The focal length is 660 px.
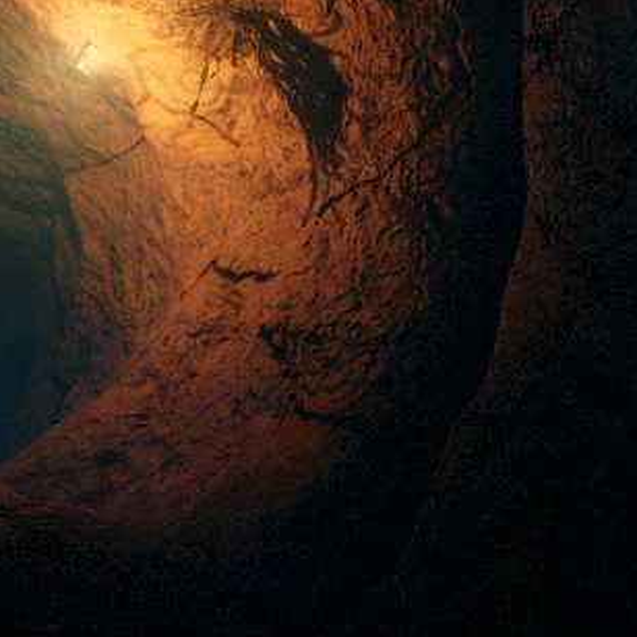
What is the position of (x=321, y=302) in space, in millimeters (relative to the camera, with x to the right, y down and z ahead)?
(35, -134, 5253)

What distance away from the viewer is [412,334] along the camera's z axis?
4.70 metres

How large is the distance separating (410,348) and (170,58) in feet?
15.5

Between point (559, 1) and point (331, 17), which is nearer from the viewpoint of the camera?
point (559, 1)

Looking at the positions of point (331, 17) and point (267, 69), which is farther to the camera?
point (267, 69)

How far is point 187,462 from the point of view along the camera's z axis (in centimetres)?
560

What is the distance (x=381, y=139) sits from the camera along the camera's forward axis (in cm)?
544

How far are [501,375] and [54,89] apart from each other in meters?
6.96

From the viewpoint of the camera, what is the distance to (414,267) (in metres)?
4.89

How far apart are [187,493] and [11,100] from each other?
6043mm

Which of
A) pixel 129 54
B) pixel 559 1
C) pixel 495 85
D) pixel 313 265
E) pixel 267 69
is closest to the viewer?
pixel 559 1

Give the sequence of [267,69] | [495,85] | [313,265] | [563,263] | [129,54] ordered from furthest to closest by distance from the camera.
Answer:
[129,54] > [267,69] > [313,265] > [495,85] > [563,263]

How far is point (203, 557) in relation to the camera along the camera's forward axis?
156 inches

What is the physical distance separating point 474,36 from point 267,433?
11.4 ft

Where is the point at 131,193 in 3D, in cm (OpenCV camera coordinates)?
(-245, -167, 881)

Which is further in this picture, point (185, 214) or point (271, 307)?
point (185, 214)

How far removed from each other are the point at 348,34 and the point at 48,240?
642 centimetres

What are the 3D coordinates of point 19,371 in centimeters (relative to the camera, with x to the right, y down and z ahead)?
(-456, 77, 1061)

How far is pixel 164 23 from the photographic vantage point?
671 cm

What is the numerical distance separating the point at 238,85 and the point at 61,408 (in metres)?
4.49

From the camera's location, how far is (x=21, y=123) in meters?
8.81

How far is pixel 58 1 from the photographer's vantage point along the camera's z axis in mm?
6888

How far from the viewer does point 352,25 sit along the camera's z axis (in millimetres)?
5613
